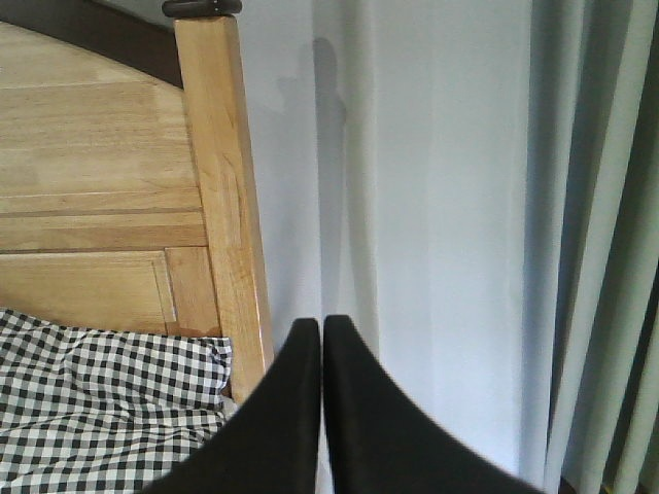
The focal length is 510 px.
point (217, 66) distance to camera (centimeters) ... 59
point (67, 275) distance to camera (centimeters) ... 72
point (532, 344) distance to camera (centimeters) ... 90
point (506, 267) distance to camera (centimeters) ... 76
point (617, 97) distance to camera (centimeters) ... 74
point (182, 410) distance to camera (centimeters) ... 69
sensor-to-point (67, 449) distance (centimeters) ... 60
